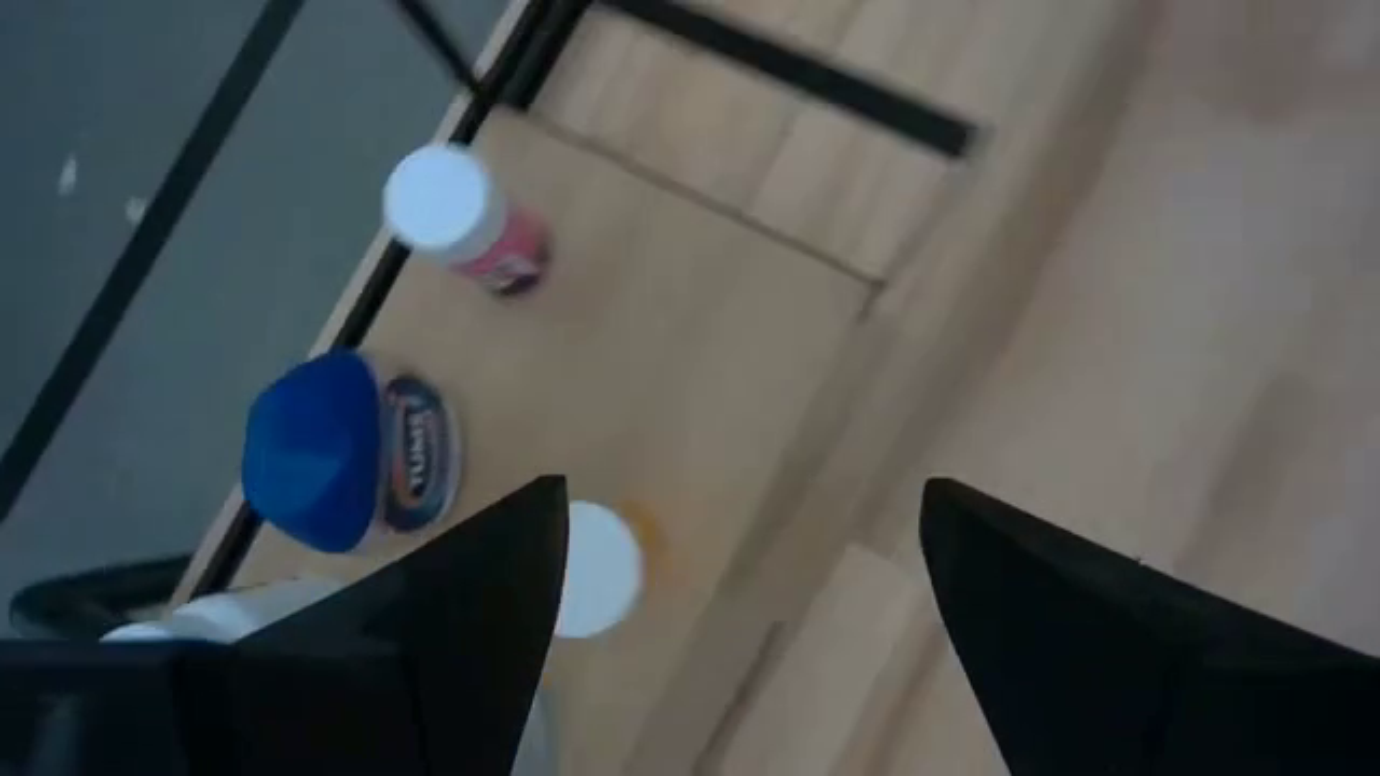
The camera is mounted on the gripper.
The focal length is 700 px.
Q: Scanning this photo from top to bottom, which do you reach first, the bottle at x=453, y=216 or the white cap at x=600, y=559?
A: the bottle
Q: With y growing downward, would a filter keeping objects whose y is greater than the y of the bottle at x=453, y=216 keep the white cap at x=600, y=559?
A: yes
